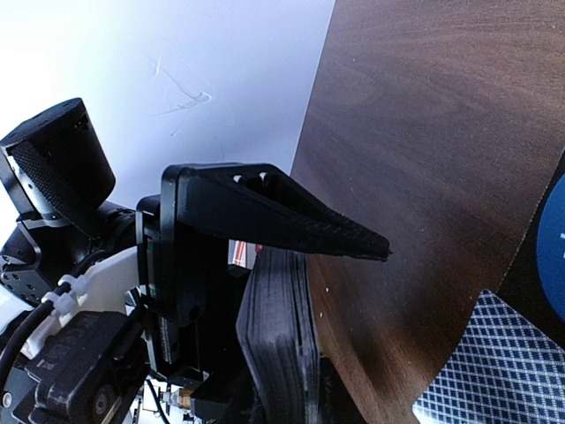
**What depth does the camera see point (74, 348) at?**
The estimated depth of point (74, 348) from the camera is 6 cm.

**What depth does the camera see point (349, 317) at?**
The estimated depth of point (349, 317) from the camera is 19 cm.

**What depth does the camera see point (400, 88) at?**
The estimated depth of point (400, 88) from the camera is 16 cm.

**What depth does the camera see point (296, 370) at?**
The estimated depth of point (296, 370) from the camera is 7 cm.

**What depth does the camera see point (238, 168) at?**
The estimated depth of point (238, 168) from the camera is 13 cm.

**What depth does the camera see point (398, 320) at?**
The estimated depth of point (398, 320) from the camera is 14 cm.

